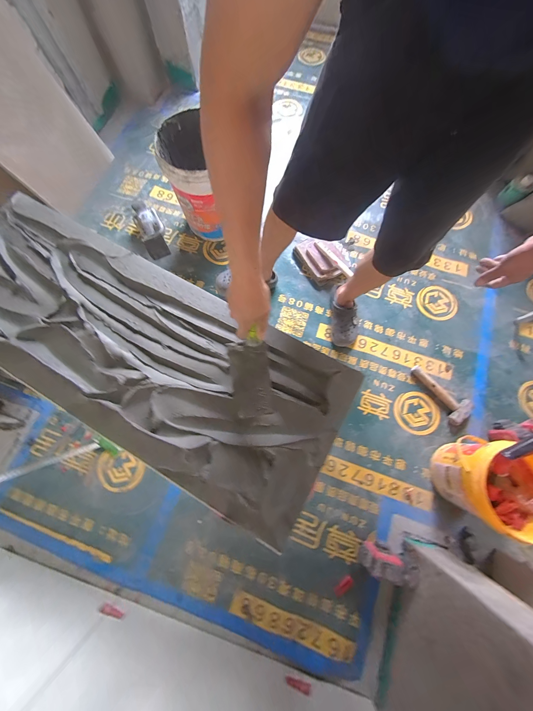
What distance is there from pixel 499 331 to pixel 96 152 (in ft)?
6.597

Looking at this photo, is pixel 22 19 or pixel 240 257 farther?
pixel 22 19

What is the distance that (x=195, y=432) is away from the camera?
0.566 m

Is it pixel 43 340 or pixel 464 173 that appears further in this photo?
pixel 43 340

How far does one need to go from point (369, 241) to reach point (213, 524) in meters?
1.338

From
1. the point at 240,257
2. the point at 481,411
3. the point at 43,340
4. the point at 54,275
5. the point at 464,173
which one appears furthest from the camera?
the point at 481,411

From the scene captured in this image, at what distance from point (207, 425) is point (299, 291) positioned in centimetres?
73.2

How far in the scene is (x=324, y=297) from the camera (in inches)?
41.79

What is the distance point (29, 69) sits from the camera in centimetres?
93.4

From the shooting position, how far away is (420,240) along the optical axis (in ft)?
1.822

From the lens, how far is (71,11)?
3.886 ft

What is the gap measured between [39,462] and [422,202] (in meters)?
1.192

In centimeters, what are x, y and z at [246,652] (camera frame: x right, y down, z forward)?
(-6.1, 88.5, 72.8)

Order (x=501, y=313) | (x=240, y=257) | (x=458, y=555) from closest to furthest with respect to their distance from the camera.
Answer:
(x=240, y=257) → (x=458, y=555) → (x=501, y=313)

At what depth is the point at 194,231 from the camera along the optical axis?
43.38 inches

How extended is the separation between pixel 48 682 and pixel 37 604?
233 mm

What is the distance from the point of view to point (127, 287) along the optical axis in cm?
67.1

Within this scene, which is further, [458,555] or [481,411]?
[481,411]

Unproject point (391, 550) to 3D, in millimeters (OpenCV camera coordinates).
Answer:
(394, 616, 772)

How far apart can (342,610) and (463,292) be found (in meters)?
1.274

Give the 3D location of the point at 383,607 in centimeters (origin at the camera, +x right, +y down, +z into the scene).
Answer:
(38.6, 83.3, 80.5)

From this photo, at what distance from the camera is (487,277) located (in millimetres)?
547

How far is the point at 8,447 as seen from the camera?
85.6 cm
